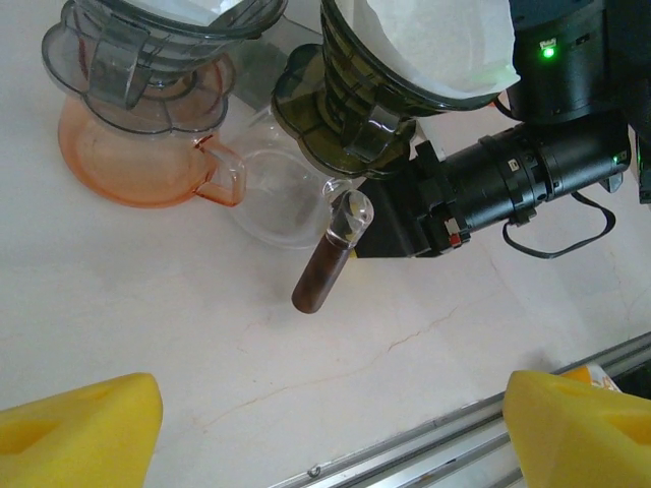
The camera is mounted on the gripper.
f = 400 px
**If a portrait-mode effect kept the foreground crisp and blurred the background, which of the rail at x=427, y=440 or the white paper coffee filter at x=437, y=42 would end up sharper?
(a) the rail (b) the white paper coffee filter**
(b)

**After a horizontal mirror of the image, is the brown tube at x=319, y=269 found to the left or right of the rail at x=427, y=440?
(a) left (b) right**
(b)

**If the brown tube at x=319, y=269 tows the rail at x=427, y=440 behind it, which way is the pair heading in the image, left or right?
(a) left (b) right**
(a)

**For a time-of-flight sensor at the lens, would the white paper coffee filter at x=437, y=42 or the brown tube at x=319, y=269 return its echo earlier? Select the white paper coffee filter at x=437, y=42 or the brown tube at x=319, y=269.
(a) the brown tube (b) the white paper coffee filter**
(b)

